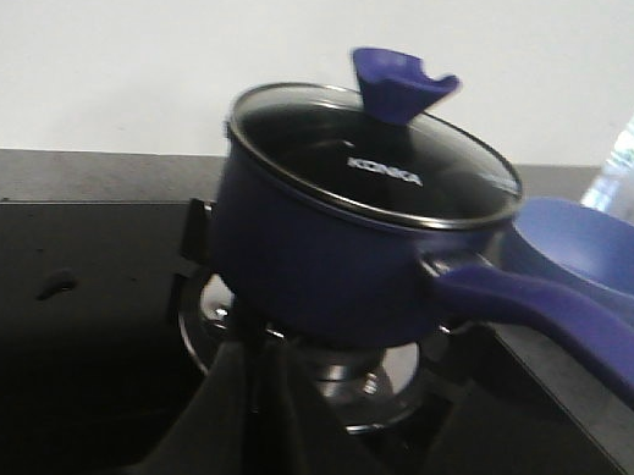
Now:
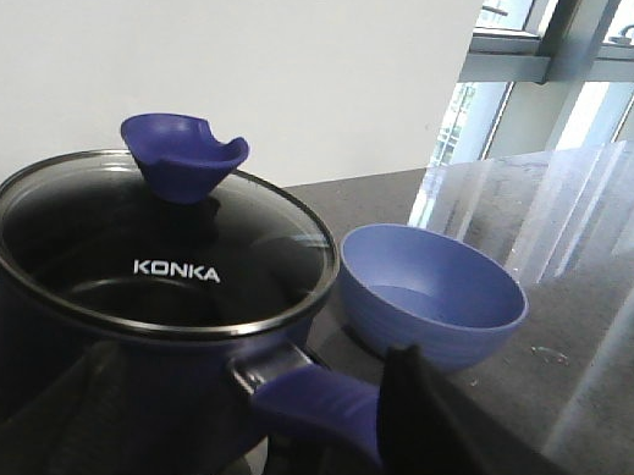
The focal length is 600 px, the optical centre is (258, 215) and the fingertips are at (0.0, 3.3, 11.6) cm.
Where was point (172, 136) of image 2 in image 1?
[390, 67]
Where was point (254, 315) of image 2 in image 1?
[446, 216]
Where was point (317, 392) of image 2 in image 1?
[500, 278]
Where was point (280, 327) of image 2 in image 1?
[466, 231]
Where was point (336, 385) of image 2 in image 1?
[517, 277]
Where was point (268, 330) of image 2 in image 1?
[456, 230]
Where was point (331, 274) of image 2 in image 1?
[516, 204]
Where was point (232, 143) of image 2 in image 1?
[444, 80]
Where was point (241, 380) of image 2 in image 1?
[426, 266]
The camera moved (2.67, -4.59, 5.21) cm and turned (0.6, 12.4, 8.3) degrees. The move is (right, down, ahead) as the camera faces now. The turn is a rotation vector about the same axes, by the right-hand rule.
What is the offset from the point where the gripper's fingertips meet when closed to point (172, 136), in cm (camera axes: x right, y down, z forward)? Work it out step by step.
In image 1: (390, 67)
Lens distortion: small
Corrected for the turn = (390, 67) rotated by (-0.6, -12.4, -8.3) degrees = (237, 69)
Shift in y = 69 - 136 = -67 px
Pixels from centre = 69 - 215 = -146 px
Depth = (focal length × move down - pixels from centre × move ahead) / shift = (600 × (-4.59) - (-146) × 5.21) / (-67) = (-2754 - (-760.66)) / (-67) = -1993.34 / (-67) = 29.8 cm
Right of the camera = (x - centre x) × depth / focal length = (172 - 258) × 29.8 / 600 = -4.3 cm
Down from the camera = (y - centre y) × depth / focal length = (136 - 215) × 29.8 / 600 = -3.9 cm
Offset = (right, down, depth) - fingertips = (-4.3, -3.9, 29.8) - (0.0, 3.3, 11.6) = (-4.3, -7.2, 18.2) cm
If I closed now, would that point be between the fingertips? no
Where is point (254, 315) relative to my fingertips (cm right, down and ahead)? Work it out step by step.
In image 1: (446, 216)
Lens distortion: small
Corrected for the turn = (446, 216) rotated by (-0.6, -12.4, -8.3) degrees = (310, 205)
Shift in y = 205 - 315 = -110 px
Pixels from centre = 205 - 215 = -10 px
Depth = (focal length × move down - pixels from centre × move ahead) / shift = (600 × (-4.59) - (-10) × 5.21) / (-110) = (-2754 - (-52.1)) / (-110) = -2701.9 / (-110) = 24.6 cm
Right of the camera = (x - centre x) × depth / focal length = (254 - 258) × 24.6 / 600 = -0.2 cm
Down from the camera = (y - centre y) × depth / focal length = (315 - 215) × 24.6 / 600 = 4.1 cm
Offset = (right, down, depth) - fingertips = (-0.2, 4.1, 24.6) - (0.0, 3.3, 11.6) = (-0.2, 0.8, 13.0) cm
If I closed now, would that point be between the fingertips? no
